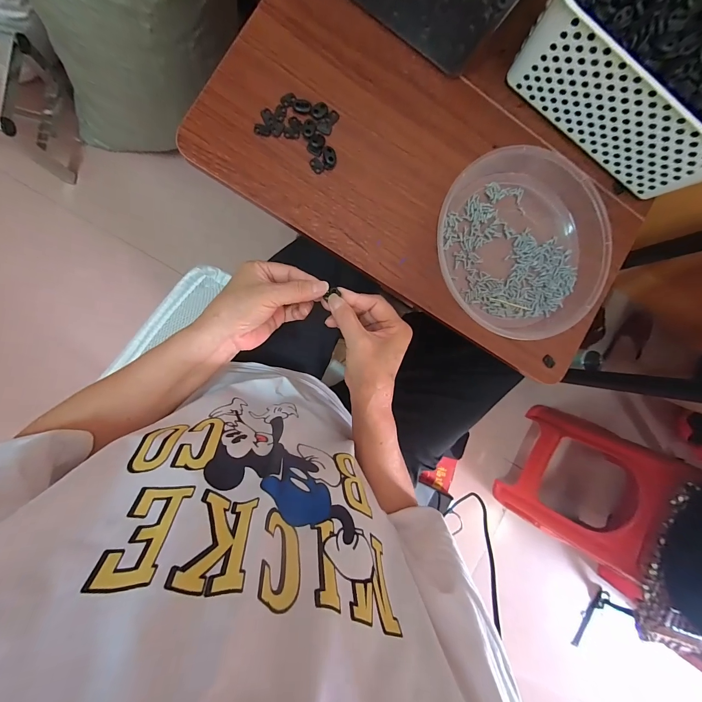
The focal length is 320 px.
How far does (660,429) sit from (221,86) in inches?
62.48

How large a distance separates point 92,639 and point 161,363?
0.207m

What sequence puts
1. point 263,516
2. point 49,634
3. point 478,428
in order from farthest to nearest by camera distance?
point 478,428 > point 263,516 > point 49,634

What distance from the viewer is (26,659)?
0.122m

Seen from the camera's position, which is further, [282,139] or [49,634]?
[282,139]

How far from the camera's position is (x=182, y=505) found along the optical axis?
0.190m

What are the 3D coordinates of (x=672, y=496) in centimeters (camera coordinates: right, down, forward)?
(63.4, 28.7, 62.4)

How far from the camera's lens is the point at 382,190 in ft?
1.317

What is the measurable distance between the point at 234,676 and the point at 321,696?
3.9 cm

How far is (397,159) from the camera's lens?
40.2cm

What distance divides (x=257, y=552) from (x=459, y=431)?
15.71 inches

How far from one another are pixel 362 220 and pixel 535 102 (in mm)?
283

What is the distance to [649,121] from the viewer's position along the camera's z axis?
364 millimetres

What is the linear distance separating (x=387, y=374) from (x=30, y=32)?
1011mm

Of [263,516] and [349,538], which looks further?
[349,538]

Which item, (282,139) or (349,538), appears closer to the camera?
(349,538)

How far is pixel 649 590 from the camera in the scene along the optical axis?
1.955 feet

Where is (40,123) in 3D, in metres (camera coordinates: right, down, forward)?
(-0.700, -0.511, 0.712)

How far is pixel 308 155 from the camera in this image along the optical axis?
15.14 inches

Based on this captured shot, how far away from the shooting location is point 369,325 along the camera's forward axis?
347 millimetres

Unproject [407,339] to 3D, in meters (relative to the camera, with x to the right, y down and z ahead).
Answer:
(0.057, -0.012, 0.320)

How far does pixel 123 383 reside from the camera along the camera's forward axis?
290 millimetres

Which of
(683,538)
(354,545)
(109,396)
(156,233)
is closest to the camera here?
(354,545)
